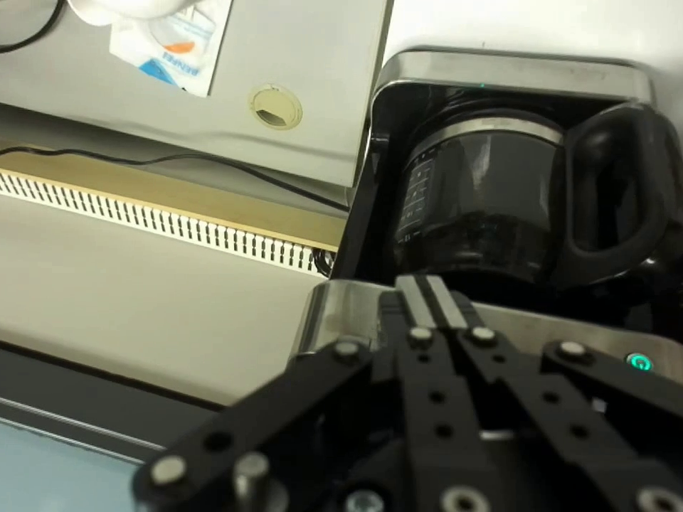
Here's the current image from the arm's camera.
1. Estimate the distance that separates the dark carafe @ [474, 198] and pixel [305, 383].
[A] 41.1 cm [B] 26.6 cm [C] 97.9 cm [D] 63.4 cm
B
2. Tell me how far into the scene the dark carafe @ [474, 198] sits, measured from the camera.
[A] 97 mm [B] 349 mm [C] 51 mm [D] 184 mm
B
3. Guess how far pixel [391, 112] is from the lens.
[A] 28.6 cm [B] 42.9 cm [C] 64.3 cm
B
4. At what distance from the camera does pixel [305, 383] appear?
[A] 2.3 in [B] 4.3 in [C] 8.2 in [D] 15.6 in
B
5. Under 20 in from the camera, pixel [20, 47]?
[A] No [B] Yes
A
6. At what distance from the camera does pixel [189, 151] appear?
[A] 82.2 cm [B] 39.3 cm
A
